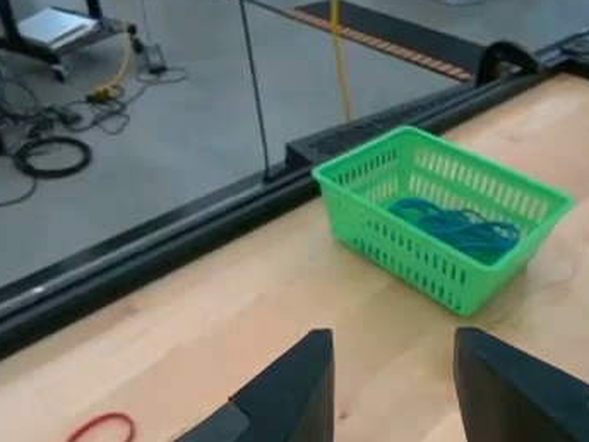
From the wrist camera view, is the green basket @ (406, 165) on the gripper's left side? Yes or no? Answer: no
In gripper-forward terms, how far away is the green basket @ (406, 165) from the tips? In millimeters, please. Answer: approximately 365 mm
